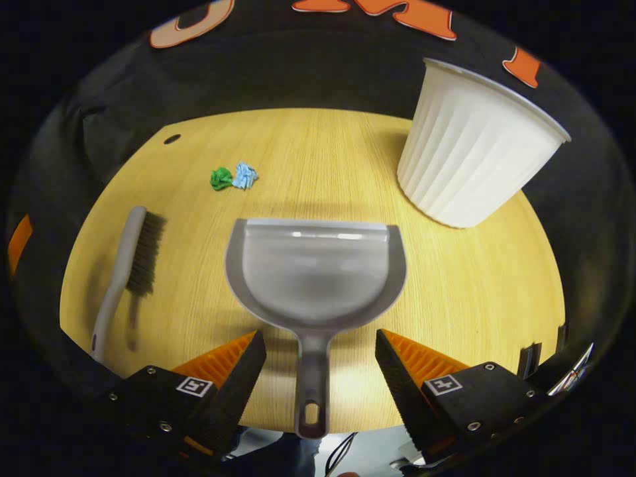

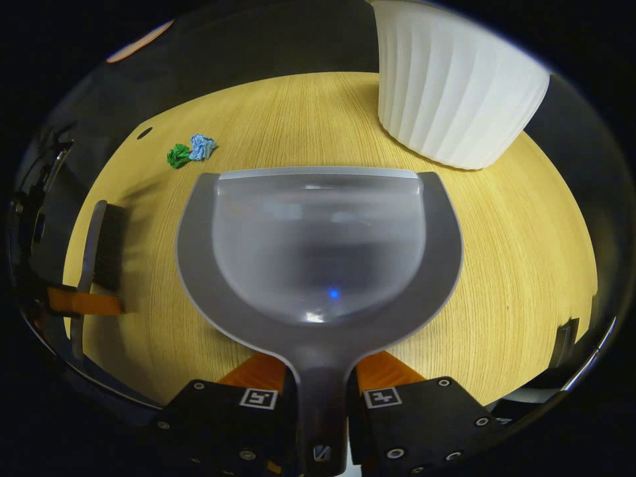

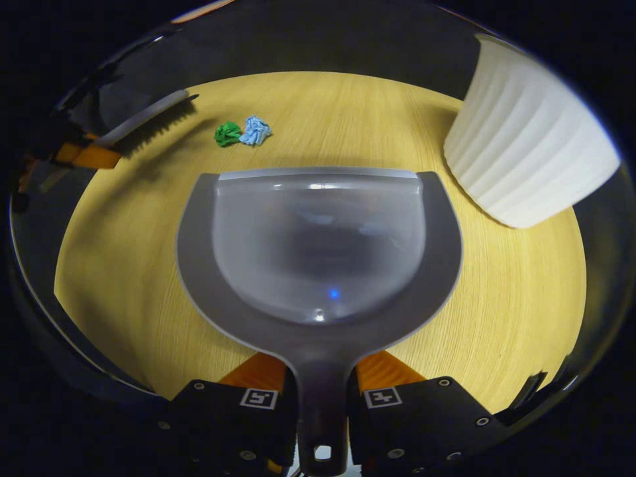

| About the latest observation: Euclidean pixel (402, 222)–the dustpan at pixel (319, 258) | 7.2 centimeters |
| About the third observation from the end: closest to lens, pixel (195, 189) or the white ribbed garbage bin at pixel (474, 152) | the white ribbed garbage bin at pixel (474, 152) |
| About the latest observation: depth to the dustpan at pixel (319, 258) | 15.7 centimeters |
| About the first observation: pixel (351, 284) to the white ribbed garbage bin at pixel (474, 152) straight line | 21.3 centimeters |
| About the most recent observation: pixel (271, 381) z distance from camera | 7.8 centimeters |
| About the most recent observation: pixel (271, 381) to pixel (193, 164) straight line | 28.3 centimeters |
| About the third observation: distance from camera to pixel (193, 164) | 23.8 centimeters |
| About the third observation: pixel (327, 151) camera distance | 23.3 centimeters |
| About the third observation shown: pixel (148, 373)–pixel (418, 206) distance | 32.3 centimeters |
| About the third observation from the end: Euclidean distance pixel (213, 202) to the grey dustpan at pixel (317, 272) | 19.6 centimeters |
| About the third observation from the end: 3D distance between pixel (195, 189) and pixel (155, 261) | 14.9 centimeters |
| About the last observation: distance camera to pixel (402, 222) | 16.2 centimeters |
